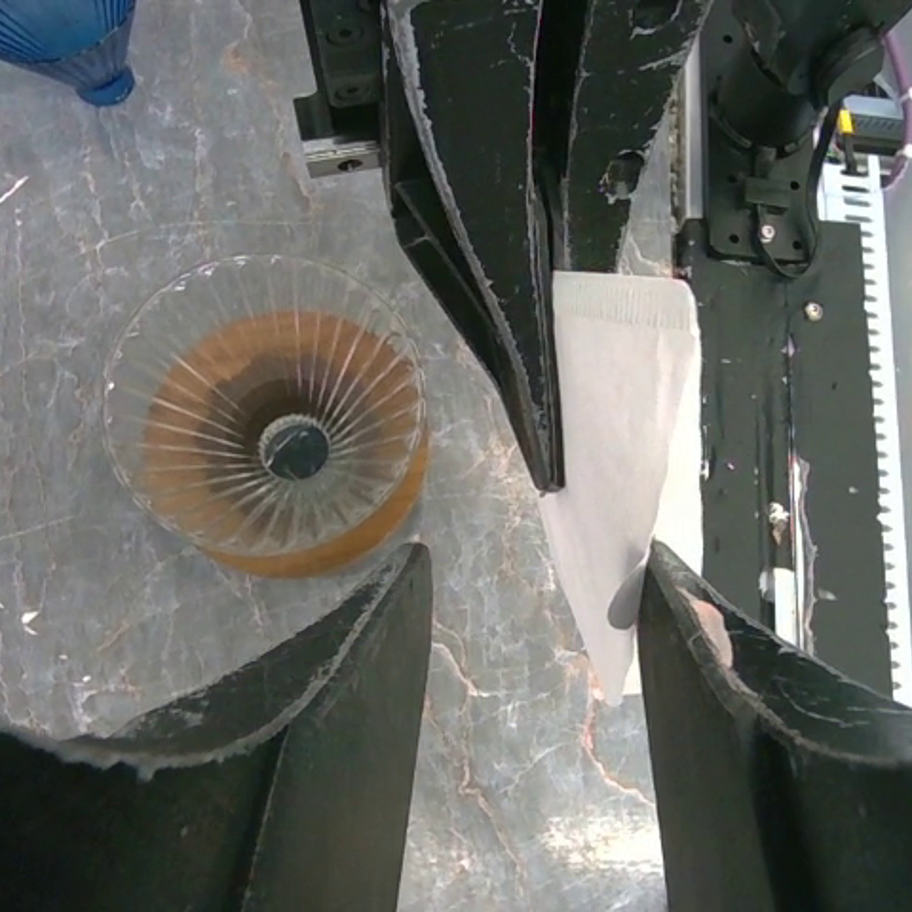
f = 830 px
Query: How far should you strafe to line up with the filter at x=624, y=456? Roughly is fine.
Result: right by 0.02 m
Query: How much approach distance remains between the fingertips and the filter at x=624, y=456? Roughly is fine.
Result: 0.02 m
